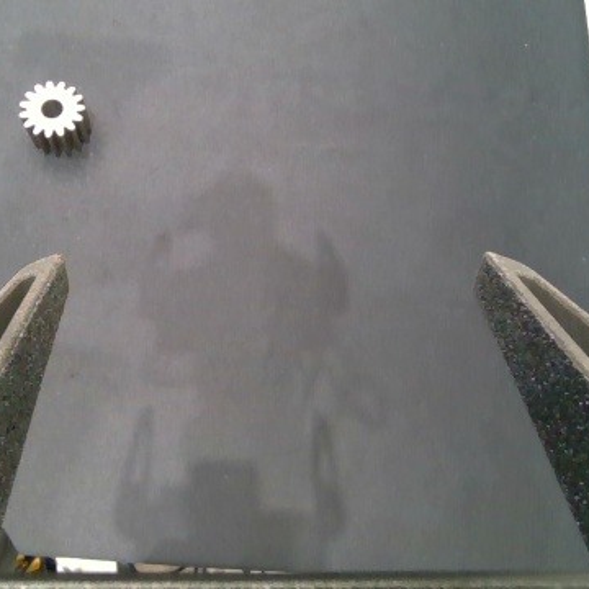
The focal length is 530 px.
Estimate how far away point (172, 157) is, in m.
0.372
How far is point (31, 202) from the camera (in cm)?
35.8
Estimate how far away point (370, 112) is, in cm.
39.0
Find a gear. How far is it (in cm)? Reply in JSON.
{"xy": [54, 113], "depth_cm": 35.5}
